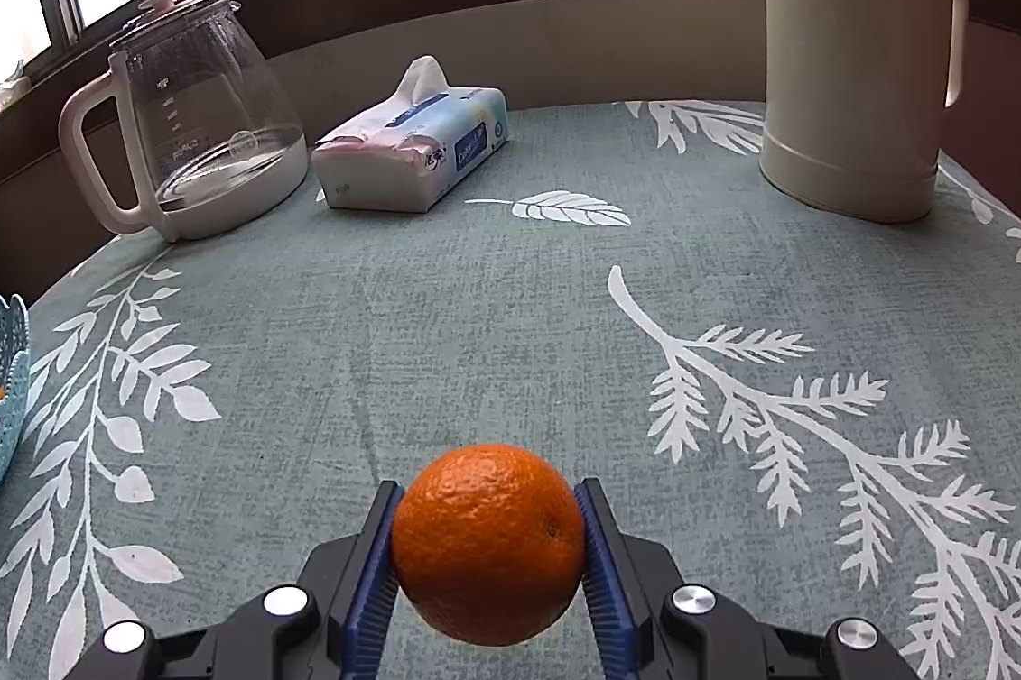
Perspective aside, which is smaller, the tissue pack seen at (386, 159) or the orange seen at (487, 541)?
The orange.

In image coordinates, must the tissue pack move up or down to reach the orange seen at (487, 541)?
Down.

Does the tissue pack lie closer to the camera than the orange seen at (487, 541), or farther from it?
Farther.

